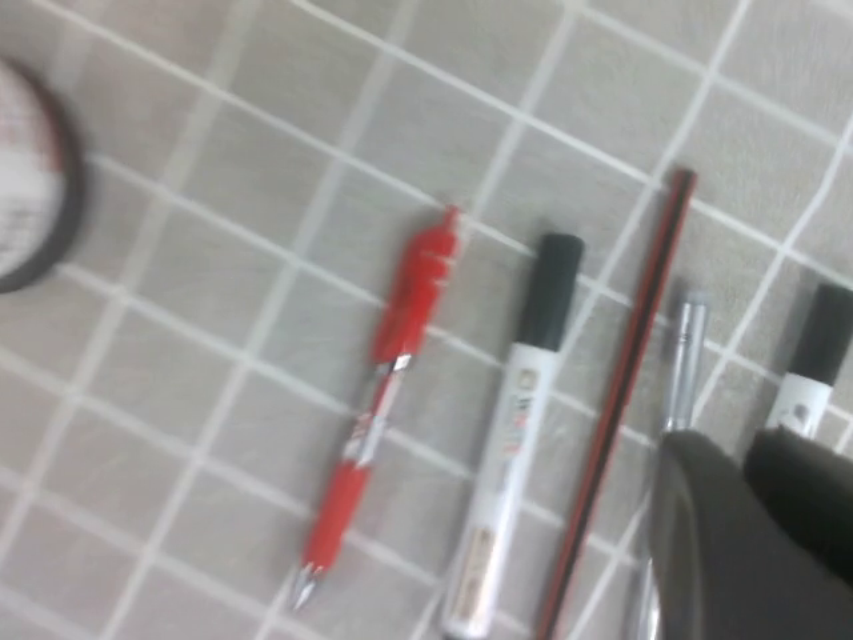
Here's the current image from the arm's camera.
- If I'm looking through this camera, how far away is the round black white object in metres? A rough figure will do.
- Approx. 0.26 m.
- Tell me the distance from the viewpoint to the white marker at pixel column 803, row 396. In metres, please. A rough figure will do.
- Approx. 0.26 m.
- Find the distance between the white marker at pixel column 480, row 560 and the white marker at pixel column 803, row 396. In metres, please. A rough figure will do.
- Approx. 0.12 m.
